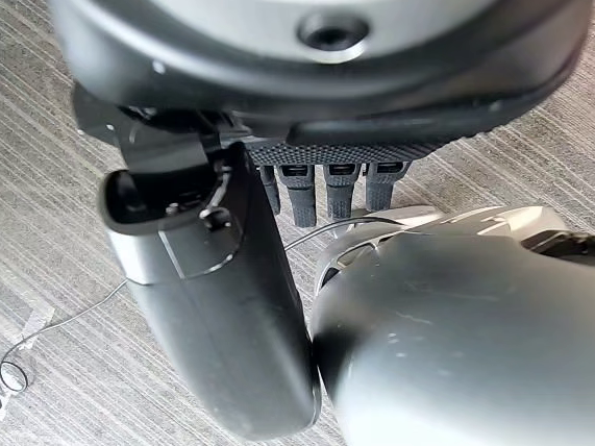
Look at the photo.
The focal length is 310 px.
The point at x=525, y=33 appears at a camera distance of 5 centimetres.
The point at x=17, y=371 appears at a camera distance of 65 centimetres.
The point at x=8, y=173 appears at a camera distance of 63 centimetres.
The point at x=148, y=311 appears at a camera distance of 7 centimetres.
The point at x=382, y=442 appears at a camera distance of 9 centimetres.
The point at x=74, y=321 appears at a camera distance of 63 centimetres.
